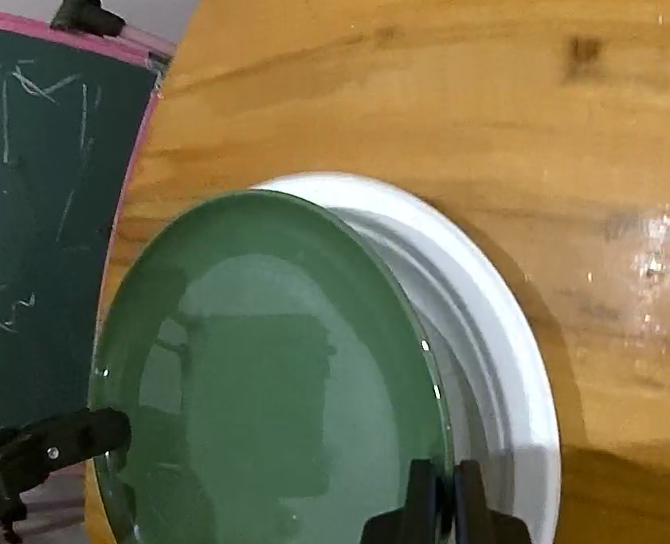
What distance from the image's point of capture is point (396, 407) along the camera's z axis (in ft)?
0.43

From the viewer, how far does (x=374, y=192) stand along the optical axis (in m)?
0.18

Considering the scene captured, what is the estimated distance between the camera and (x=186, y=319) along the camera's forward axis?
0.641 feet

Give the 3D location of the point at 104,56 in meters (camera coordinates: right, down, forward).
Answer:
(-0.310, -0.285, 0.540)

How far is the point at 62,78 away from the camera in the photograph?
0.51 m

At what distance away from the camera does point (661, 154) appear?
5.54 inches

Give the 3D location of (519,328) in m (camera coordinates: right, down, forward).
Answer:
(0.056, 0.017, 0.140)

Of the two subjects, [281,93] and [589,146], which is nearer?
[589,146]

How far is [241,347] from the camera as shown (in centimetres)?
17.6

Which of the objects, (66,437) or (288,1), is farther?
(288,1)

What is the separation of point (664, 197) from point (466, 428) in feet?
0.34

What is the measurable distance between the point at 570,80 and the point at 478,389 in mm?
125

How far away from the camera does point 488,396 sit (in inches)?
5.54

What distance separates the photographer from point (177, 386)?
0.639 feet

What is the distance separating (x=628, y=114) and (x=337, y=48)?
0.15 meters

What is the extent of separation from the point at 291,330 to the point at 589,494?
0.12 metres

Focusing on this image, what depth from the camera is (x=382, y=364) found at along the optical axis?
0.456ft

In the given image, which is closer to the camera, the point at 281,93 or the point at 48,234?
the point at 281,93

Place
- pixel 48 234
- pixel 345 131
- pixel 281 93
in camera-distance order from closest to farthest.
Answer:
pixel 345 131
pixel 281 93
pixel 48 234

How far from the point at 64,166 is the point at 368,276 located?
1.778 feet

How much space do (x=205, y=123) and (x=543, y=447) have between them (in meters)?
0.26

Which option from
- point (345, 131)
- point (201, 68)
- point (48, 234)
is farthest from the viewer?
point (48, 234)

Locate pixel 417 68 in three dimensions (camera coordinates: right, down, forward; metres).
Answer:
(0.033, -0.094, 0.208)
